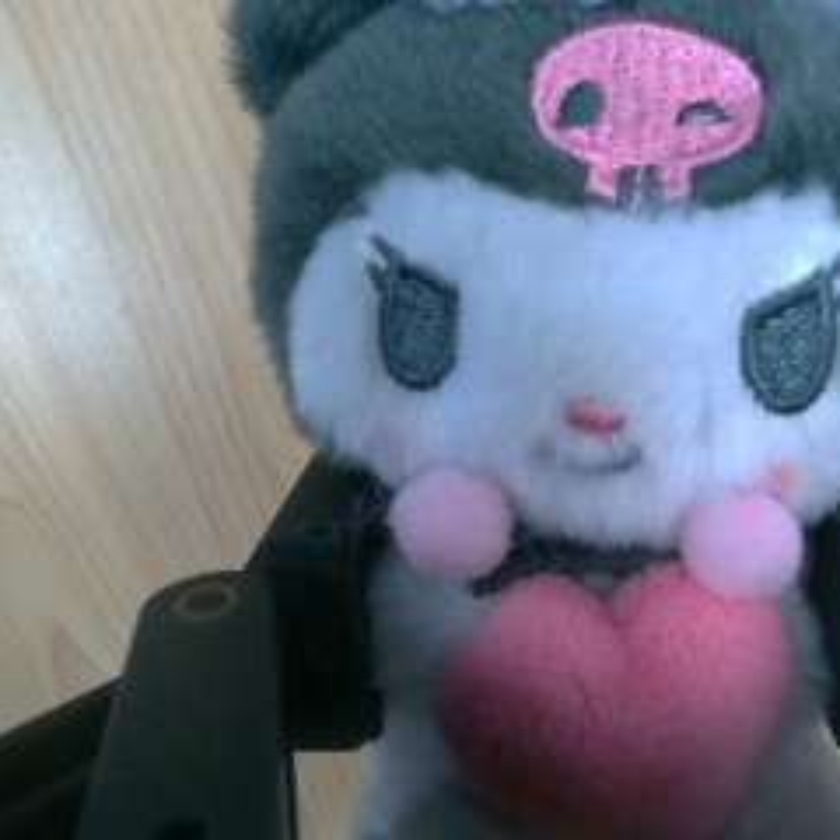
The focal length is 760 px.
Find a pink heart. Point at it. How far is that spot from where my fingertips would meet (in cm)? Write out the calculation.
Where the fingertips would meet: pixel (573, 463), depth ≈ 11.2 cm
Pink heart: pixel (614, 698), depth ≈ 6.7 cm
Forward = object depth - fingertip depth = 6.7 - 11.2 = -4.5 cm
Right of the fingertips ≈ 0.0 cm
Down from the fingertips ≈ 1.8 cm
Distance = √(forward² + right² + down²) = √((-4.5)² + 0.0² + 1.8²) = 4.8 cm
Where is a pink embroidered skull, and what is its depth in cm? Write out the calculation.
Pixel: (645, 96)
Edges: (533, 110), (761, 110)
Apparent span = 761 - 533 = 228 px
Actual span ≈ 1.9 cm
Depth = focal length · actual span / apparent span = 760 · 1.9 / 228 = 6.3 cm
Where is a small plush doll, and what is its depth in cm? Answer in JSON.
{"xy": [631, 211], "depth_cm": 6.5}
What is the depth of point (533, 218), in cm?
6.6
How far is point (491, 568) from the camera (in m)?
0.073
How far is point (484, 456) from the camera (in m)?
0.072
